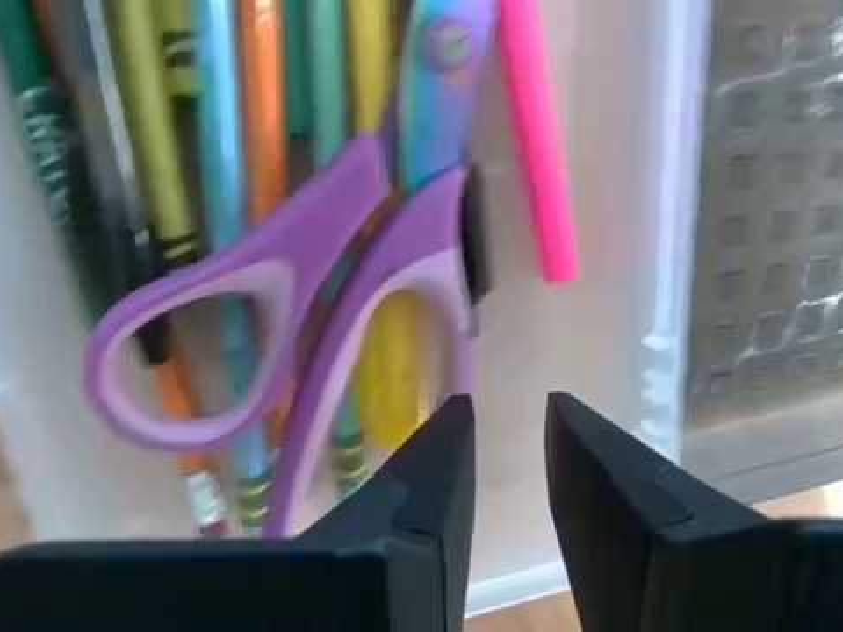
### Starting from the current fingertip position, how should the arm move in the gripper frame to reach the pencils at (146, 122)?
6.8 centimeters left, 5.3 centimeters up and 1.7 centimeters forward from the fingertips.

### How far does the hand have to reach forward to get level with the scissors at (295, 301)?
Around 0.5 centimeters to go.

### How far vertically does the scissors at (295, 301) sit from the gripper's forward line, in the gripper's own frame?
Jog 2.1 centimeters up.

